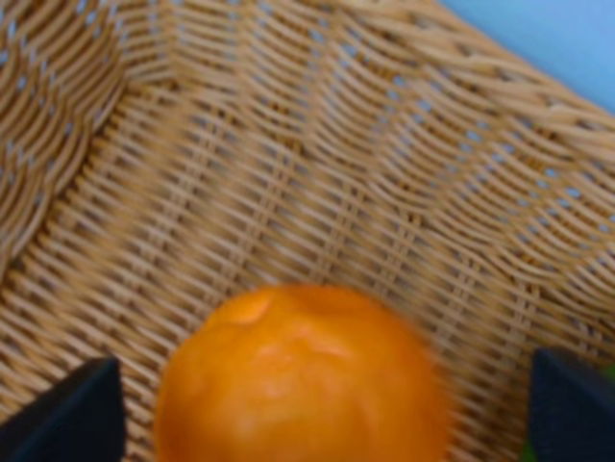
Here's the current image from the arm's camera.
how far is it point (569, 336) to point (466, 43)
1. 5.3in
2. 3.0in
1. 5.3in
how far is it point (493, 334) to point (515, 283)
0.9in.
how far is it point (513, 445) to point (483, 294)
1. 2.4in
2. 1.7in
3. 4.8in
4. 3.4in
1. 2.4in
